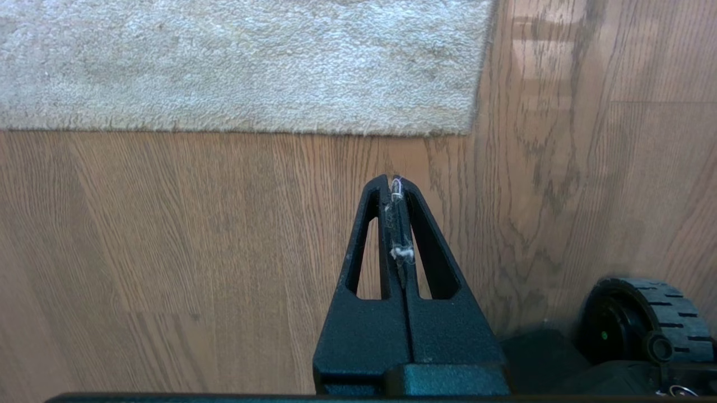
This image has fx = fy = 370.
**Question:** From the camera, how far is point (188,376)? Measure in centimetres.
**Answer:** 62.7 centimetres from the camera.

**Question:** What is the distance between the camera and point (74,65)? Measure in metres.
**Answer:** About 0.400 metres from the camera.

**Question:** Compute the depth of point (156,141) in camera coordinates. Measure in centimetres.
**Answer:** It's roughly 44.2 centimetres from the lens.

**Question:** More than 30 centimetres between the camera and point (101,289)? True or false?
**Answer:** True

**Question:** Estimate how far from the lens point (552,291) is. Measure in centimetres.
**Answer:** I'd estimate 51.2 centimetres.

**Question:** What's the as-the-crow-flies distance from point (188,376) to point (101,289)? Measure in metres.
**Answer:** About 0.210 metres apart.

